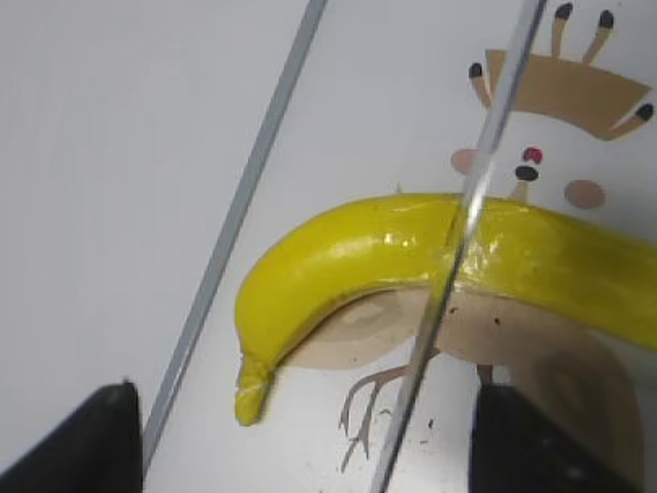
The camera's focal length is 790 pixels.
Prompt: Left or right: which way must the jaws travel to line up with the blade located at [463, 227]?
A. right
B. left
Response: A.

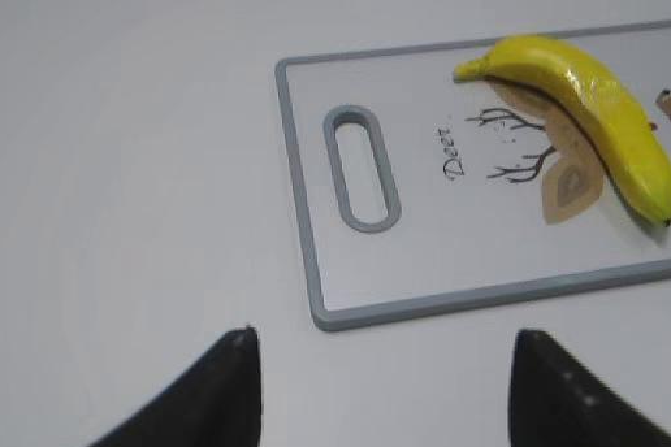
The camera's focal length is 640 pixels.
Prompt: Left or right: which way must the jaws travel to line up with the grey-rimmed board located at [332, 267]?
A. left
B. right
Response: A.

